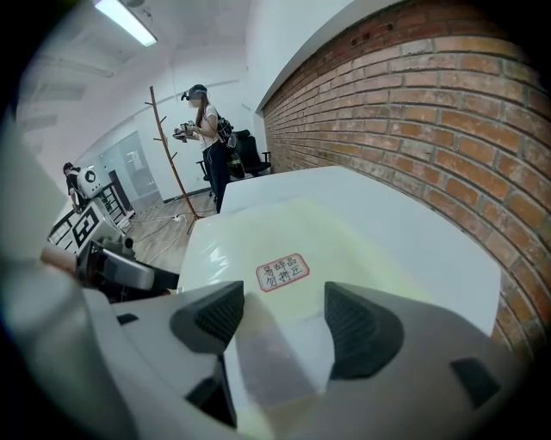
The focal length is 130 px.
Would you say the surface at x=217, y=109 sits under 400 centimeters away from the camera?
yes
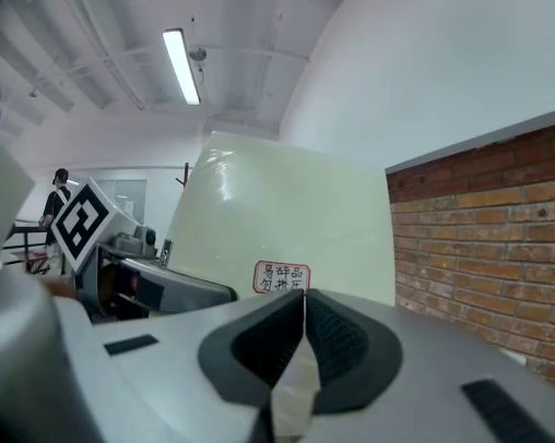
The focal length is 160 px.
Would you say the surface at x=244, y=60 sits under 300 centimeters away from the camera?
yes
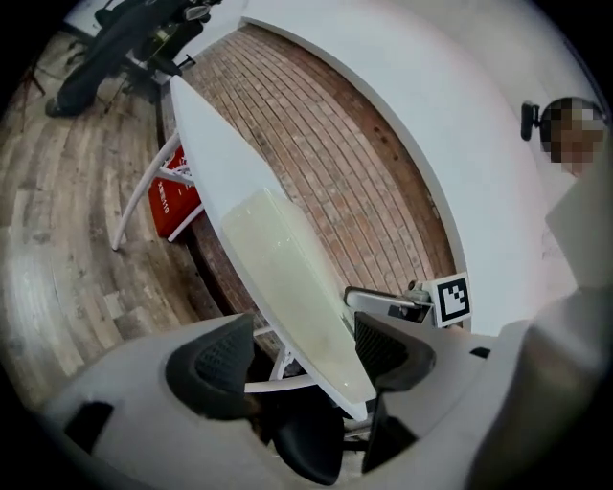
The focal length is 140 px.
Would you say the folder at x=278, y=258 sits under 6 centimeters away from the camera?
no
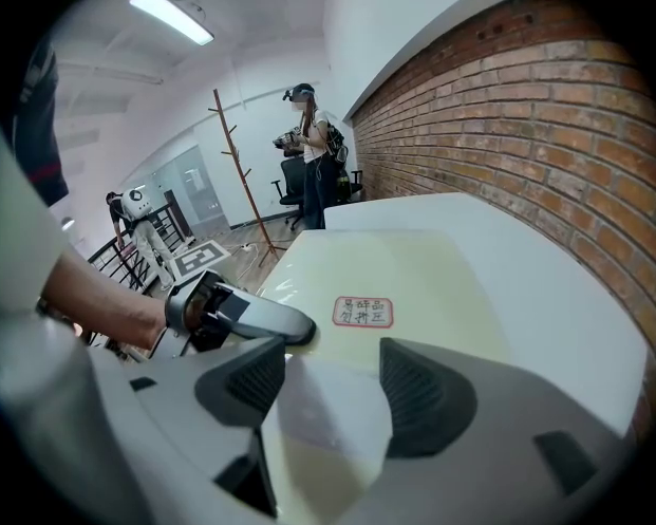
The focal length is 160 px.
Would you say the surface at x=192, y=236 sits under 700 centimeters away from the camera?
yes
